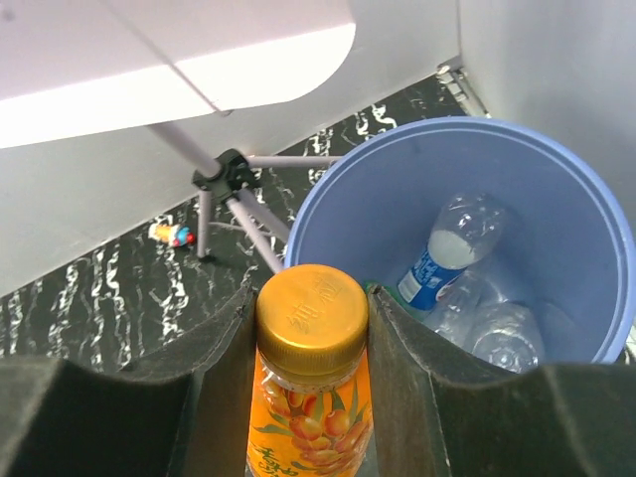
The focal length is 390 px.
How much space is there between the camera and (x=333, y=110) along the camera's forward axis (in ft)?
2.298

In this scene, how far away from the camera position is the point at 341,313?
13.0 centimetres

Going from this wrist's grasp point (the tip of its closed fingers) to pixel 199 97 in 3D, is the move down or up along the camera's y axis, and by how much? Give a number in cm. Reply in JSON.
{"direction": "up", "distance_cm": 8.6}

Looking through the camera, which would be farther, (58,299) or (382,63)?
(58,299)

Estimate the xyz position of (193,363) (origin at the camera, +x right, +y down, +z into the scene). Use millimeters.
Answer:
(-25, 24, 77)

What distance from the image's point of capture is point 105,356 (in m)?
0.705

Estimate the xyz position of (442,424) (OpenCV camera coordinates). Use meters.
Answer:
(0.020, 0.029, 0.062)

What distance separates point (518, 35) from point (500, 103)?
0.133m

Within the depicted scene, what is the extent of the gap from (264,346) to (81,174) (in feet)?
2.204

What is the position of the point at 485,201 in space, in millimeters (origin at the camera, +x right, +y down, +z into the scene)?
(163, -40, 380)

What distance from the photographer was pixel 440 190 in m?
0.392

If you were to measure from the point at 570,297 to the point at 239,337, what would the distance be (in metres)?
0.356

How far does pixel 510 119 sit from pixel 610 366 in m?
0.588

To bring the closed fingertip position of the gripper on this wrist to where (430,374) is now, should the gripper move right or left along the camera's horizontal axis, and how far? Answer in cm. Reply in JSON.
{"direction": "right", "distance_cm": 2.2}

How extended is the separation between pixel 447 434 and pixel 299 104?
2.191ft

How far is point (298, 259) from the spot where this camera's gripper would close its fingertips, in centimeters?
18.4

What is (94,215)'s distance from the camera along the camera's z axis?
746 mm

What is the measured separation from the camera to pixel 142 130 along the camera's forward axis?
2.038 feet

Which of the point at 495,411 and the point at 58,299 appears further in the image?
the point at 58,299

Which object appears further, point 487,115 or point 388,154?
point 487,115

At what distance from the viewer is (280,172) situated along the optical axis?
0.721 metres

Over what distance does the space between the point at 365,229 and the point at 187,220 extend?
1.535 ft

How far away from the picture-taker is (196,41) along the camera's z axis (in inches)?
6.93

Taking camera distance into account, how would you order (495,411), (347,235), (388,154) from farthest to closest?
(347,235)
(388,154)
(495,411)

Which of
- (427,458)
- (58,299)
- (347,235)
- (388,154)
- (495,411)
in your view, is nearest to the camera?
(495,411)

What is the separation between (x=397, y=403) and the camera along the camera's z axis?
9.5 centimetres

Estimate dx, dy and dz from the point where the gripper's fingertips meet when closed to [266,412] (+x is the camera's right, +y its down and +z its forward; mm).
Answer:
(-18, 43, -6)
